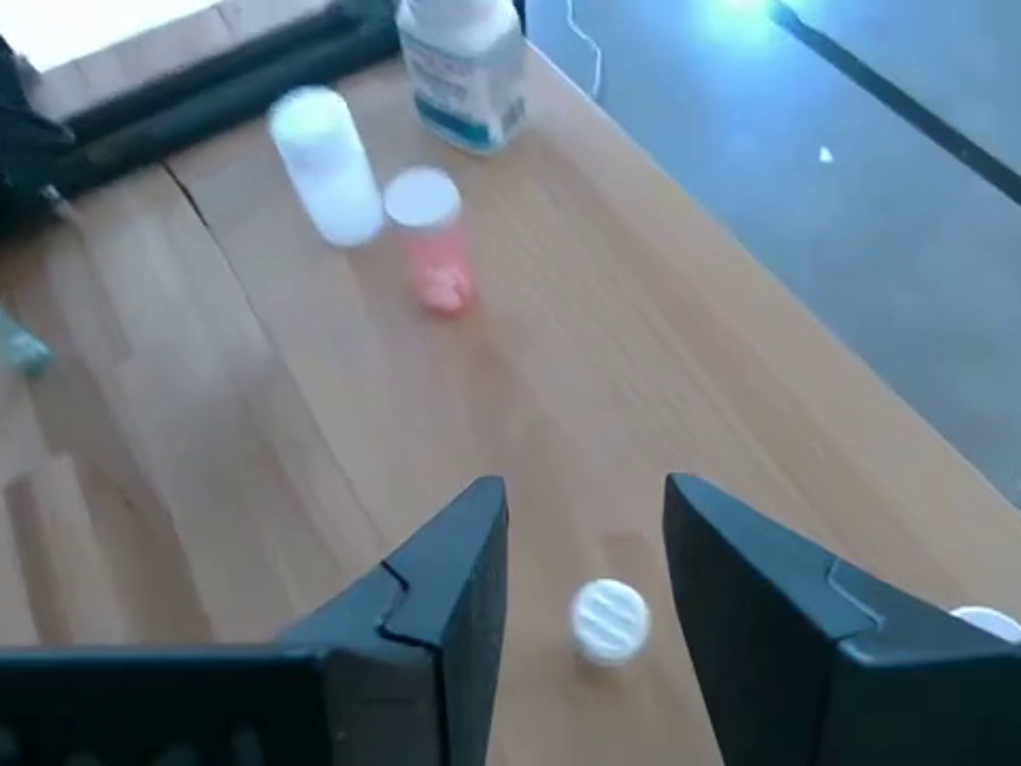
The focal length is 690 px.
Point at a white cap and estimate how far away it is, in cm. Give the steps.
Location: (609, 609)
Edge pixels: (610, 579), (610, 667)
Size in the image = 667 - 579 = 88 px
Actual size ≈ 2.0 cm
Distance = focal length * actual size / size in the image = 690 * 2.0 / 88 = 15.7 cm
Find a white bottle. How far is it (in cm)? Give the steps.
Location: (315, 137)
Edge pixels: (298, 91), (357, 246)
Size in the image = sqrt((357 - 298)^2 + (246 - 91)^2) = 166 px
Actual size ≈ 6.9 cm
Distance = focal length * actual size / size in the image = 690 * 6.9 / 166 = 28.7 cm
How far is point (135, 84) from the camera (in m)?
0.60
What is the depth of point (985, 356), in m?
1.39
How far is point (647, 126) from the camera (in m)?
1.75
